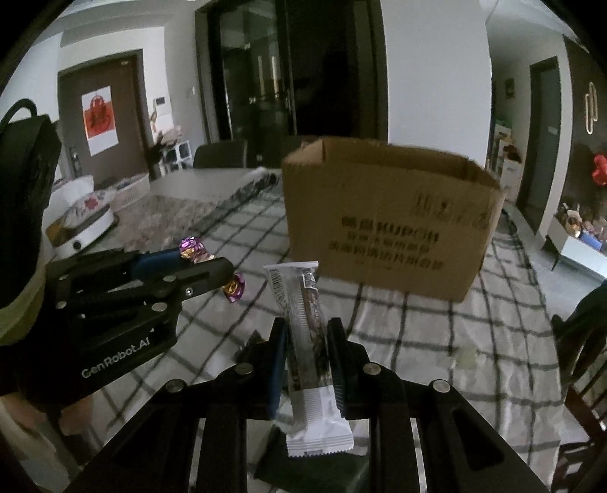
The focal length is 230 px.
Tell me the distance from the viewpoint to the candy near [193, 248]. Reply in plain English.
Depth: 14.5 cm.
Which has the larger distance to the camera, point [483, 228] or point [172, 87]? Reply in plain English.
That's point [172, 87].
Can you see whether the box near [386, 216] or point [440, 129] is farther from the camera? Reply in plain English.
I think point [440, 129].
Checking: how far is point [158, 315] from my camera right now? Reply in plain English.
7.2 cm or so.
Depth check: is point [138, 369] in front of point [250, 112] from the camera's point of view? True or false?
True
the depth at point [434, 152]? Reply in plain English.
I'd estimate 27.3 cm.
